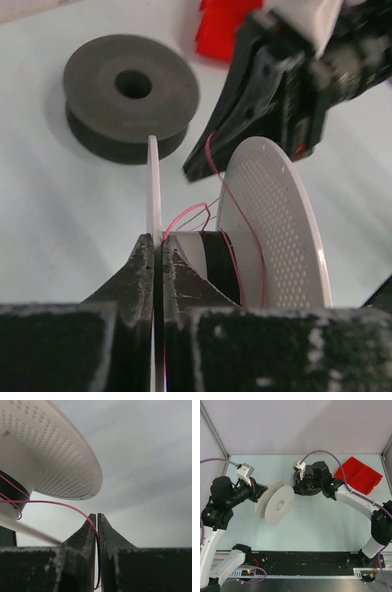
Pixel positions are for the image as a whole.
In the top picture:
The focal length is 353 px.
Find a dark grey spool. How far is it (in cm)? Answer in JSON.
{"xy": [132, 93], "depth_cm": 53.2}
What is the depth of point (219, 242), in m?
0.194
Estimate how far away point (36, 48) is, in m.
0.589
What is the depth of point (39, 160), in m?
0.504
